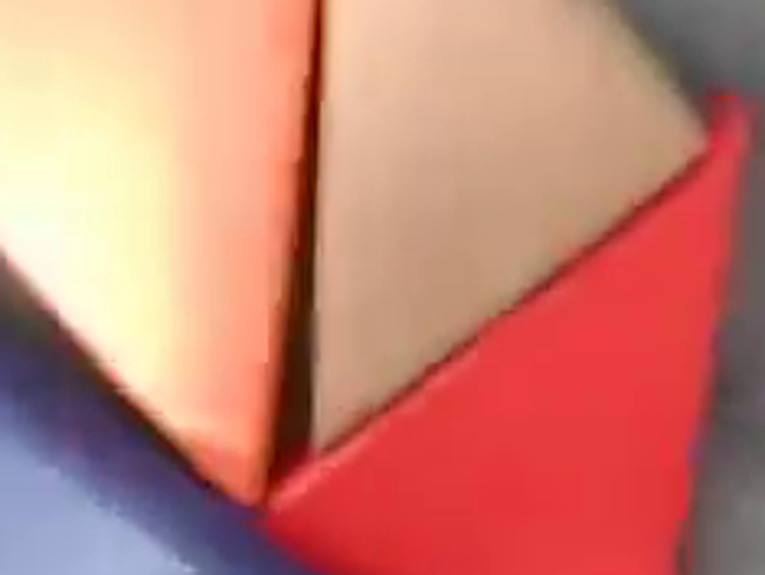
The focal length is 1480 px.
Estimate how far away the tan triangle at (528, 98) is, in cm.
9.4
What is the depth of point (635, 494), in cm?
10.8
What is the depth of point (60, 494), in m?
0.105
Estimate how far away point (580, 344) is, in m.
0.101
